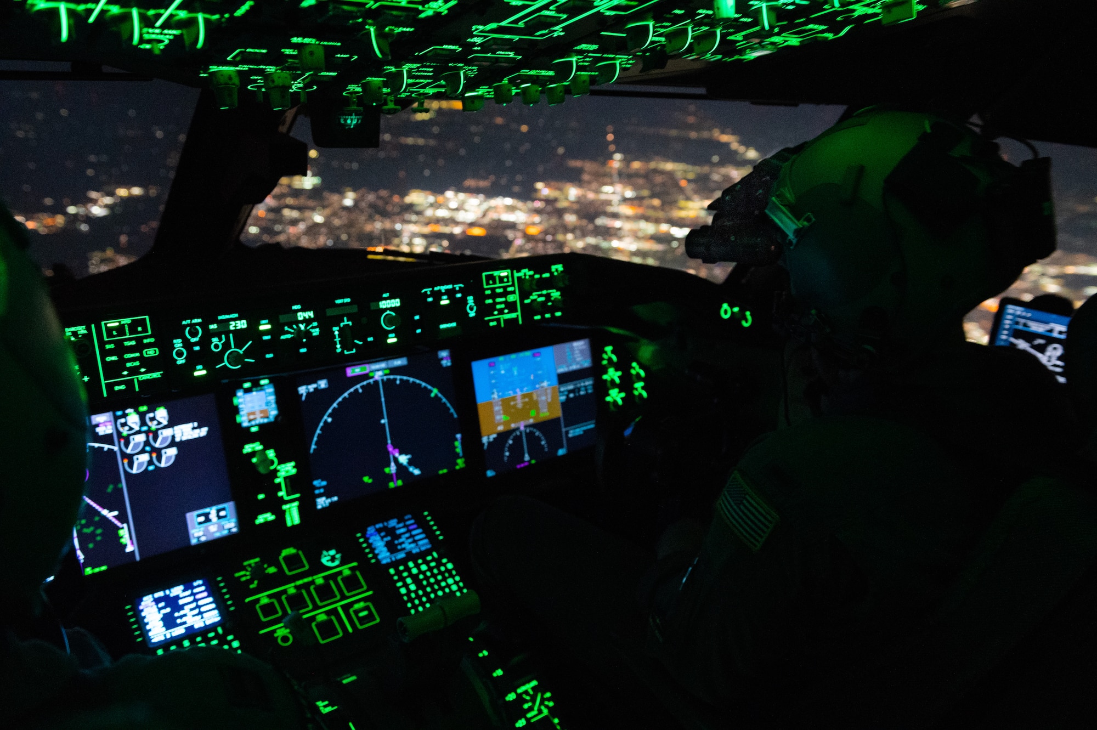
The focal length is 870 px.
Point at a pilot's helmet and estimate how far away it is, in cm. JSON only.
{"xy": [886, 226], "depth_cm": 85.6}
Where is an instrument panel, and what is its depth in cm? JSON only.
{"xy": [342, 452], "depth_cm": 150.1}
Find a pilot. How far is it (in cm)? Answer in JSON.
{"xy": [836, 442], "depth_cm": 82.1}
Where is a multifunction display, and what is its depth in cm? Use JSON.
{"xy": [153, 482], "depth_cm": 133.9}
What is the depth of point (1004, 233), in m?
0.843
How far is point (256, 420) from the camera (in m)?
1.420
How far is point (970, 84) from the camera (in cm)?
157.2
